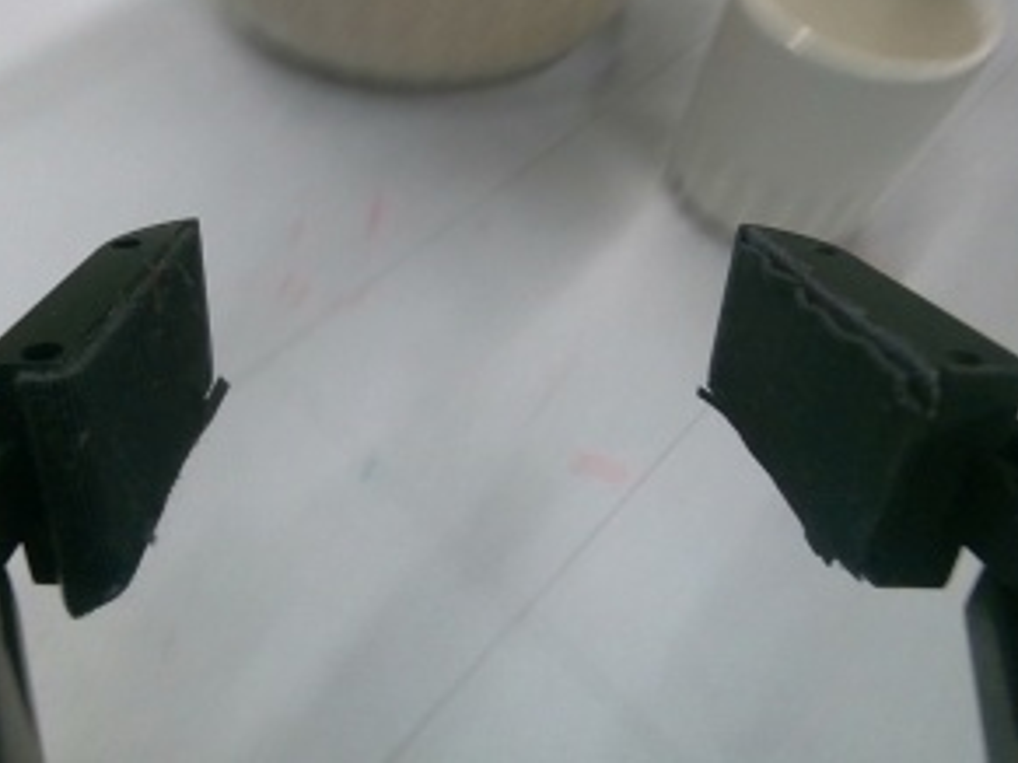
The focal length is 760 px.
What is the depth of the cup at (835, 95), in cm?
19.2
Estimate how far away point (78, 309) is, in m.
0.084
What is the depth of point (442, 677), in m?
0.164
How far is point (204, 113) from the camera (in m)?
0.262
